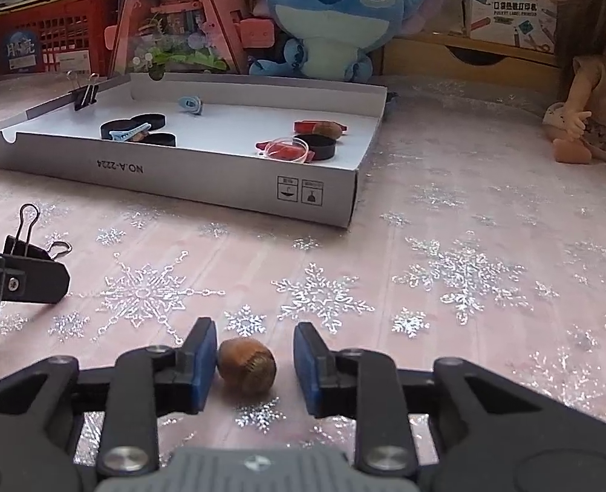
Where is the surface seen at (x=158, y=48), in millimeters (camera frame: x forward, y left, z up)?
(478, 168, 234)

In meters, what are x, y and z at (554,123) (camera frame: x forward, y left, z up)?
(0.423, -0.277, 0.127)

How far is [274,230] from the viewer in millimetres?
253

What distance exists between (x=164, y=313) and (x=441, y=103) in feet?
1.412

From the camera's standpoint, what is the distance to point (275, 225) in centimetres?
25.7

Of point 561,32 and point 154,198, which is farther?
point 561,32

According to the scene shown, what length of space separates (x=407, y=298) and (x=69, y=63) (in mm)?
631

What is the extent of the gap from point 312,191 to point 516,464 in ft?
0.675

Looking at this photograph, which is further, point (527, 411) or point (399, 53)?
point (399, 53)

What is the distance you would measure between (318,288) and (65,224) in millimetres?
157

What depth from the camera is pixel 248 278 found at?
0.712 feet

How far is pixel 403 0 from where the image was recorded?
42.9cm

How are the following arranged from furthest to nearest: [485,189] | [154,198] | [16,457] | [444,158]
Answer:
[444,158], [485,189], [154,198], [16,457]

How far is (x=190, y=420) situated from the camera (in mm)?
148

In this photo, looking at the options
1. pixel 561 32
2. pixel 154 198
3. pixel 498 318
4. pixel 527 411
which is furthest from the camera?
pixel 561 32

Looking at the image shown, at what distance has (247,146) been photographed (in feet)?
1.174

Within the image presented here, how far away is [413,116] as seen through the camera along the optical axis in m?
0.459

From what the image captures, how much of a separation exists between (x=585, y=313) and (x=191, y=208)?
0.235 metres

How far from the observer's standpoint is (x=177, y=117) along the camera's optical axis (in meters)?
0.420

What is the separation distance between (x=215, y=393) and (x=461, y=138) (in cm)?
35.1

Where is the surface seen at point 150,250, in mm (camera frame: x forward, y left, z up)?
(229, 80, -3)

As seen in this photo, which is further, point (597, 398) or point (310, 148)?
point (310, 148)

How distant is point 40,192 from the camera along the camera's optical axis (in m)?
0.278
